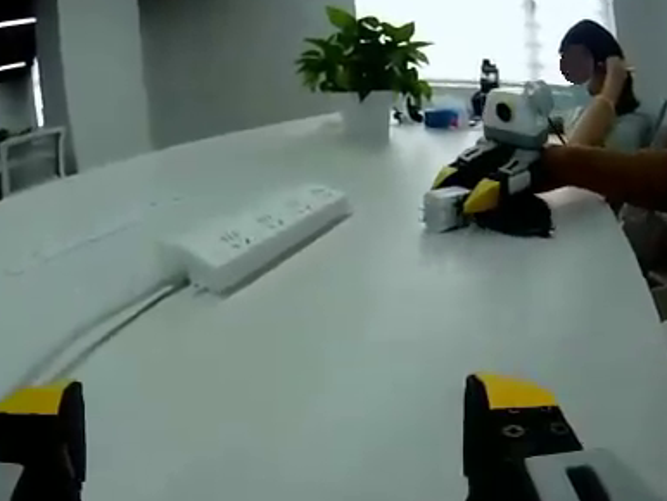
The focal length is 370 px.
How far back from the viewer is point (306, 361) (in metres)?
0.205

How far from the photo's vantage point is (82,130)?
2.198m

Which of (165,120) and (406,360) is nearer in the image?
(406,360)

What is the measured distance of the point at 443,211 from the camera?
36.3 cm

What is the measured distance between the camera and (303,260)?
1.031 feet

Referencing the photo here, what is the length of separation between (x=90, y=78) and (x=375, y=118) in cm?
253.9

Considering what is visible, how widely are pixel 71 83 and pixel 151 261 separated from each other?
2770mm

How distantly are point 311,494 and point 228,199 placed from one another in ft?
1.368

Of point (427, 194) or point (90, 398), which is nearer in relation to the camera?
point (90, 398)

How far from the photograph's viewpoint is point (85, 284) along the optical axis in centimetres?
26.8

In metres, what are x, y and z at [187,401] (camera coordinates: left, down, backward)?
(0.073, 0.082, -0.171)

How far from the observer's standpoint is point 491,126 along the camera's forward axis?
0.406 m

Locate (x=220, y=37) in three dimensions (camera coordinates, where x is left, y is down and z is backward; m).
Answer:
(0.911, -1.821, -2.630)

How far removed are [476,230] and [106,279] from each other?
0.365 m

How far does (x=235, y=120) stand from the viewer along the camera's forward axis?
2.873m

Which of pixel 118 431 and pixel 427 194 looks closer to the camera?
pixel 118 431

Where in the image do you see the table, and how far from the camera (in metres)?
[285, 368], 0.200 metres

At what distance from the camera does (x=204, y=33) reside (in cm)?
267.7
